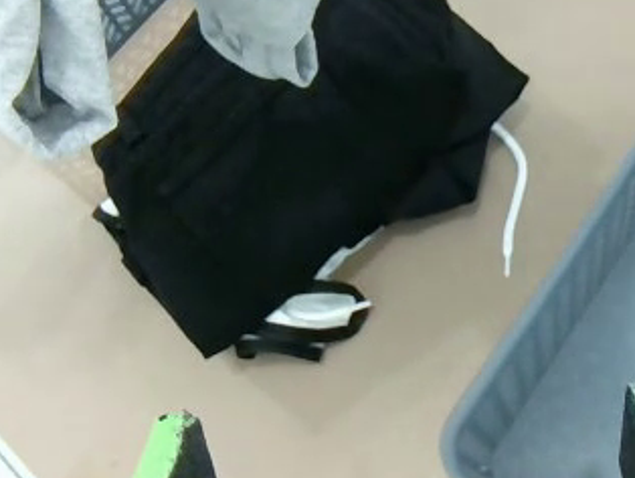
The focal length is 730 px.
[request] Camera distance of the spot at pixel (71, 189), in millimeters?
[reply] 583mm.
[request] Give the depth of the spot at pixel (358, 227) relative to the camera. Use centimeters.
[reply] 43.8cm.
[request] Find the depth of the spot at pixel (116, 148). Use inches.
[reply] 19.0in.
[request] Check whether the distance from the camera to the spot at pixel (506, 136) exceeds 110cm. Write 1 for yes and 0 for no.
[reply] 0
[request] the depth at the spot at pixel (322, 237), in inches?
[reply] 16.9in.
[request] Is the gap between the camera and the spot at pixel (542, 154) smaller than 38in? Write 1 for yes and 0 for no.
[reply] 1
